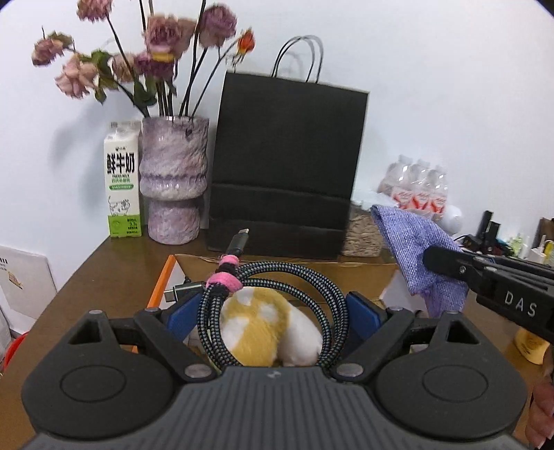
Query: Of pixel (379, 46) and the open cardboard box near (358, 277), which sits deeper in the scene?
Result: Pixel (379, 46).
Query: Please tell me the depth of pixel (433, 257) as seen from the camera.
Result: 16.5 centimetres.
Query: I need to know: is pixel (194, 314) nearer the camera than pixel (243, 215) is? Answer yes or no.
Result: Yes.
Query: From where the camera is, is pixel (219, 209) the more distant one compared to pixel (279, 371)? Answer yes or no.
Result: Yes.
